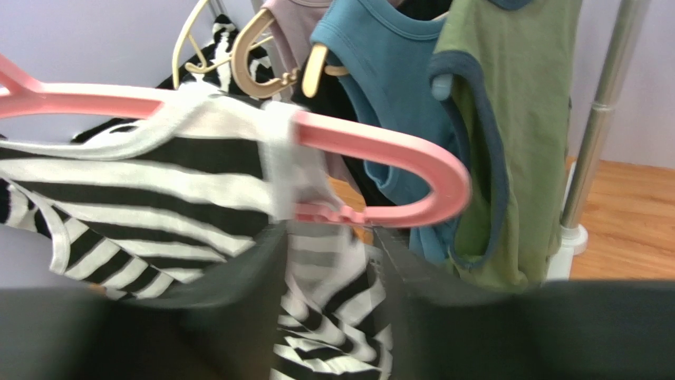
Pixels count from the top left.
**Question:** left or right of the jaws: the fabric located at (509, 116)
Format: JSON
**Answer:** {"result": "right"}

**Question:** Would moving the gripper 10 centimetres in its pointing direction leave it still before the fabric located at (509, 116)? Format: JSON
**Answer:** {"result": true}

